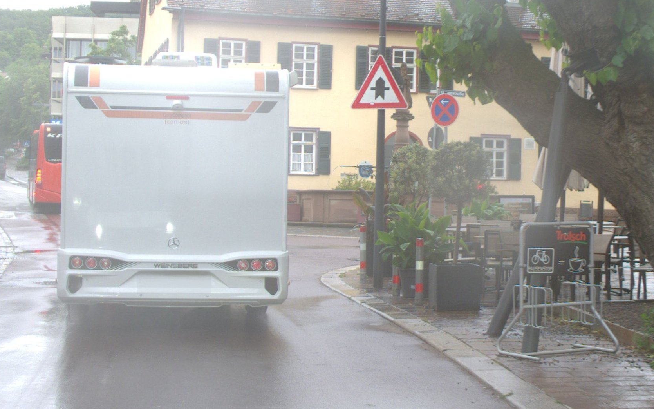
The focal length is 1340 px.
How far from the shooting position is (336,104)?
4822 cm

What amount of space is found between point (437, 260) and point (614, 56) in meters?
6.08

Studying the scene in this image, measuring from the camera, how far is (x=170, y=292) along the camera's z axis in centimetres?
1268

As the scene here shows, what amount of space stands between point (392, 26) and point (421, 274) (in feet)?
107

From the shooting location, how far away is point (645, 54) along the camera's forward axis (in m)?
10.6

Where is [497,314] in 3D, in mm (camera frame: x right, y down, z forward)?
(1900, 1219, 14947)

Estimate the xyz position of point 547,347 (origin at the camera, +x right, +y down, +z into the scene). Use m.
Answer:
(1.90, 1.23, 11.57)

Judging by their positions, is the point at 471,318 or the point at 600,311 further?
the point at 471,318

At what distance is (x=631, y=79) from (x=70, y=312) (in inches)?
218

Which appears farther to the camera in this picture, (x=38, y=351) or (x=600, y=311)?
(x=600, y=311)

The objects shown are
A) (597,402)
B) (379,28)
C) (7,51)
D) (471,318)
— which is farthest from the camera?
(379,28)

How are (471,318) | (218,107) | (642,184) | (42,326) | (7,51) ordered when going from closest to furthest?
1. (642,184)
2. (218,107)
3. (42,326)
4. (471,318)
5. (7,51)

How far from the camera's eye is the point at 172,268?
1265 cm

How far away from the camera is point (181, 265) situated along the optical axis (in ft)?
41.6

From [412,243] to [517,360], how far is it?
5439 millimetres

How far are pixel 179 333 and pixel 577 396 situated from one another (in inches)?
173

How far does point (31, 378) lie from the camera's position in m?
10.3

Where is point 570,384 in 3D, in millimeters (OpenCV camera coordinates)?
(1844, 1353, 10173)

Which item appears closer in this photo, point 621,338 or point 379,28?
point 621,338

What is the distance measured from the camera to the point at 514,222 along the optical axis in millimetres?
20300

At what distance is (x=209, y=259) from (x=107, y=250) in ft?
3.15

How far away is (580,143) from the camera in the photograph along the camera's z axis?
11898 mm

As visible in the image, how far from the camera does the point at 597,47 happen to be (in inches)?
461
